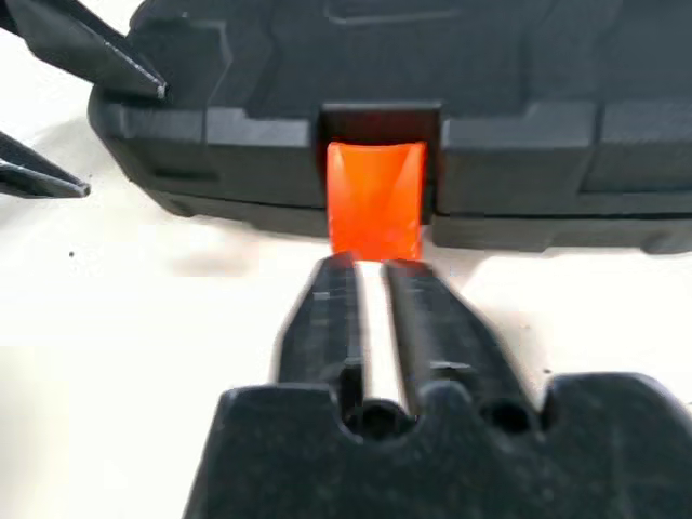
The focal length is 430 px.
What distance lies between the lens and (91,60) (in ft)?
0.478

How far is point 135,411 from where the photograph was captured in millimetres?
155

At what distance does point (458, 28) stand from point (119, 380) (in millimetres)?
177

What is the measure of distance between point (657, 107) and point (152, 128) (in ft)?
0.516

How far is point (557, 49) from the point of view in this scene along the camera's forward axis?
0.428 ft

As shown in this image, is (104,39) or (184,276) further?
(184,276)

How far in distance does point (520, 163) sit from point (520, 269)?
5.1cm

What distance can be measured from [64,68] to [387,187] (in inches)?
4.93

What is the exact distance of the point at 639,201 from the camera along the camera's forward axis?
0.130m

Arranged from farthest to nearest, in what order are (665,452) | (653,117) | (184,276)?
(184,276) → (653,117) → (665,452)

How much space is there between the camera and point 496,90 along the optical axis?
12.7cm

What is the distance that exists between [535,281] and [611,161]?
0.052 meters

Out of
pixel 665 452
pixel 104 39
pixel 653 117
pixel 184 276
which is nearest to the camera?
pixel 665 452

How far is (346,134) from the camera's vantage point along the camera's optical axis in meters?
0.139

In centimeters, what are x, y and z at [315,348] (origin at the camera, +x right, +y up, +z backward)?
(-0.4, -1.5, -7.0)

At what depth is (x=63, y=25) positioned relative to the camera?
0.140 metres

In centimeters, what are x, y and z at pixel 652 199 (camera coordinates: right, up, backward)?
(9.5, 1.8, -12.9)

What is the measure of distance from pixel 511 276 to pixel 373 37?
0.328 feet

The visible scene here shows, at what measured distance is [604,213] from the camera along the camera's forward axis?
0.445 ft

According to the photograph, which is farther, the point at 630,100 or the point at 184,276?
the point at 184,276

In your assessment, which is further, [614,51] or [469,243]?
[469,243]

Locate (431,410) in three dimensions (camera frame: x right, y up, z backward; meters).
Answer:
(0.013, -0.021, -0.060)

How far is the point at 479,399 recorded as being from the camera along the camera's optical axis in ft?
0.220
